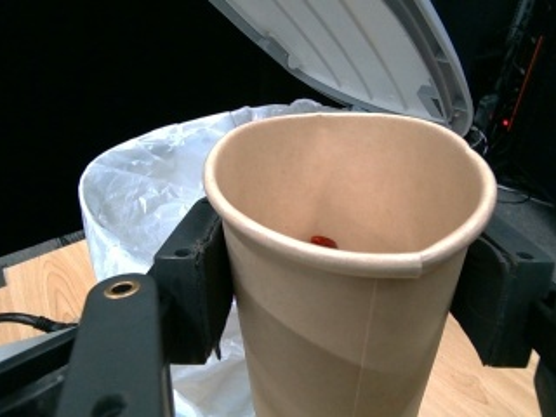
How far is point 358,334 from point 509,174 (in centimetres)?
219.4

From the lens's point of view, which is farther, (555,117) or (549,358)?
(555,117)

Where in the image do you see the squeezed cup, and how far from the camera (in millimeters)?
(346, 339), 69 millimeters

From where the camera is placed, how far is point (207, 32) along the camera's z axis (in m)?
1.058

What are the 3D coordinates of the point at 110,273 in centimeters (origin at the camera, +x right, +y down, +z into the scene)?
(-7.1, 2.8, 16.5)

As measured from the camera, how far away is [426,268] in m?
0.060

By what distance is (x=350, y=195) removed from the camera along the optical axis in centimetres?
13.0

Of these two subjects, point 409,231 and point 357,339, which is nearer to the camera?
point 357,339

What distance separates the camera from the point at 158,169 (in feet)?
0.901

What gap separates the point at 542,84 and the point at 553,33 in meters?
0.203

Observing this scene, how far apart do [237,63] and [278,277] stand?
1.176 meters

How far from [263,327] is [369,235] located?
0.223 ft

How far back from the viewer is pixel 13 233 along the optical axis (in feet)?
3.853

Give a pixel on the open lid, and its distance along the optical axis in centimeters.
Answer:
(355, 42), 20.6 centimeters

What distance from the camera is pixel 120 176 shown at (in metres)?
0.246

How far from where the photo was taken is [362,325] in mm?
67

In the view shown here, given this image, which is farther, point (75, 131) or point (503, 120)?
point (503, 120)

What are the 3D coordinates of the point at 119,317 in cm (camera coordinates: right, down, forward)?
(-2.6, 1.8, 6.4)

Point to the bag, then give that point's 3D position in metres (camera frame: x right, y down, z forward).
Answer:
[136,193], at (-0.090, -0.009, 0.247)

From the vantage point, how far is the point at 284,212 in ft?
0.419
